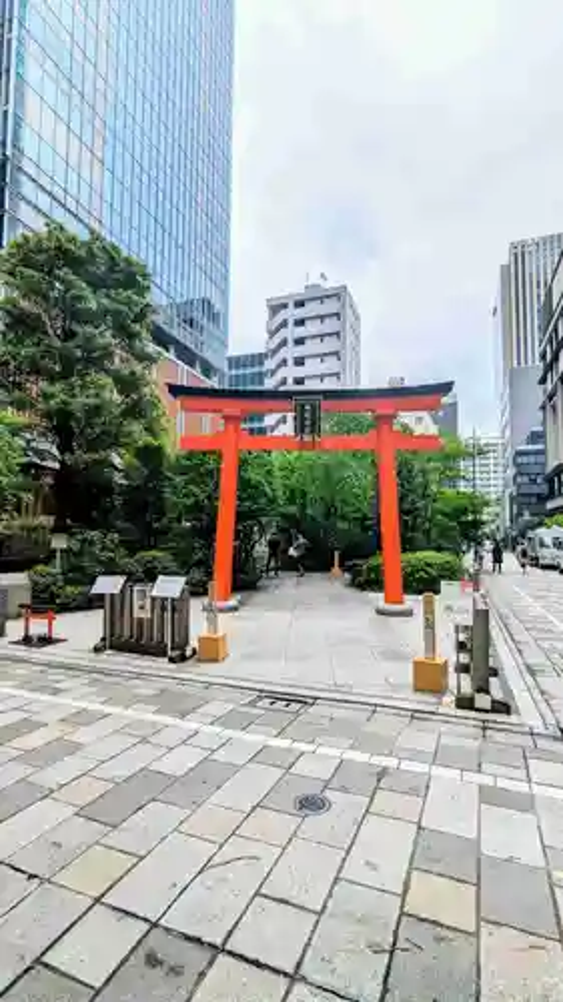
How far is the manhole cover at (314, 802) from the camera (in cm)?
331.3
